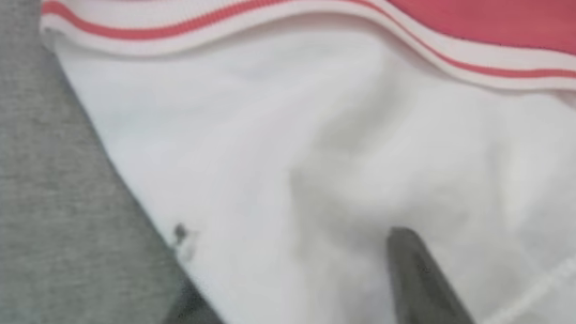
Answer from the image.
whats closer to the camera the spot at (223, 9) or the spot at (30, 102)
The spot at (30, 102) sits closer.
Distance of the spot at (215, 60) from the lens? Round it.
5 inches or so.
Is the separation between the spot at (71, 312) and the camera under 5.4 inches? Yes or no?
yes
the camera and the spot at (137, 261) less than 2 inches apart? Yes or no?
no
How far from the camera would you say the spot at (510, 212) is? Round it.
Roughly 5 inches.
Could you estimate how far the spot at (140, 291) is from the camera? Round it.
It's roughly 4 inches from the lens.
